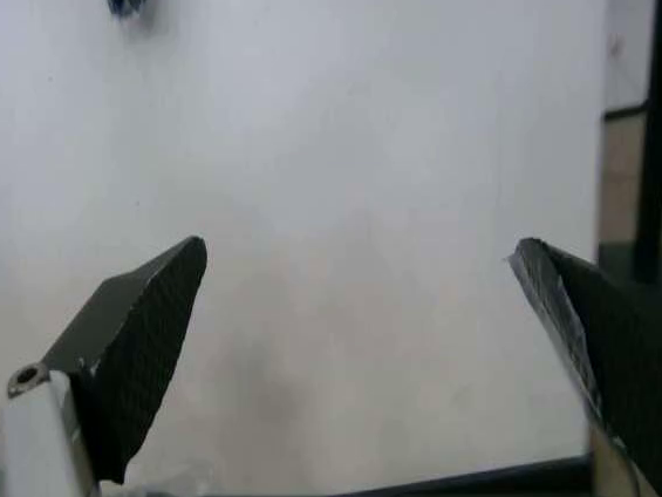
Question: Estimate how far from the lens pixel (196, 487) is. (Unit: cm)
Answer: It's roughly 57.5 cm from the lens.

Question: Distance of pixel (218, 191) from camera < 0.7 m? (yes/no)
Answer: Yes

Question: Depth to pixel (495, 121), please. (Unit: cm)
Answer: Close to 44.2 cm.

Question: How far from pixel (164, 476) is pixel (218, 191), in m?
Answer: That's roughly 0.349 m.

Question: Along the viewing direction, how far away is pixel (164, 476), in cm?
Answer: The camera is 57.3 cm from pixel (164, 476).

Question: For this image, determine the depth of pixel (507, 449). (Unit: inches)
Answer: Roughly 21.8 in.

